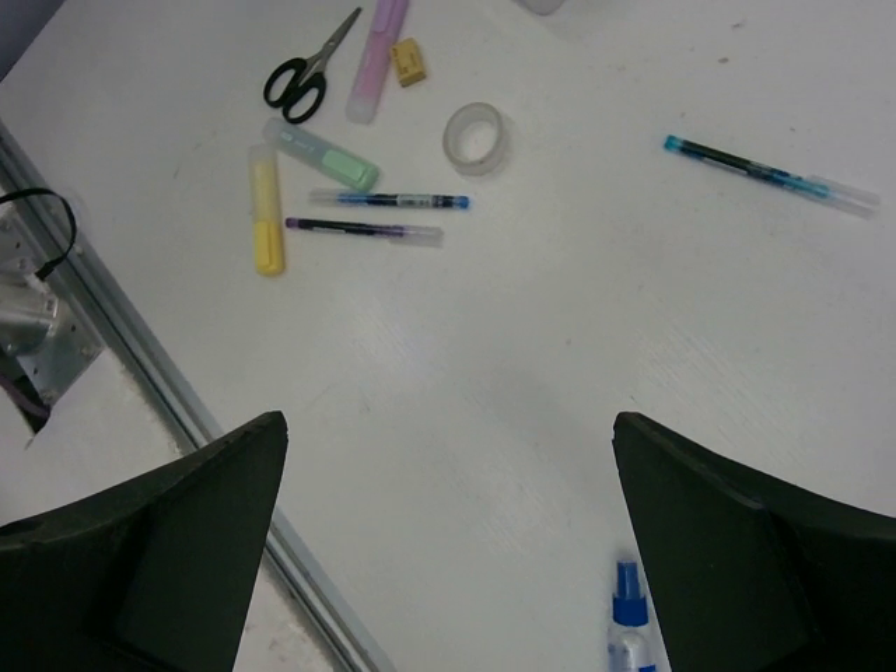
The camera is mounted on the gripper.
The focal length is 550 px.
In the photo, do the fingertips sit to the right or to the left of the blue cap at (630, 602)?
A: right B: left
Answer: B: left
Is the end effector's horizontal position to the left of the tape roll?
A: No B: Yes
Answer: B: Yes
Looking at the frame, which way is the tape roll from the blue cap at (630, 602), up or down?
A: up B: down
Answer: A: up
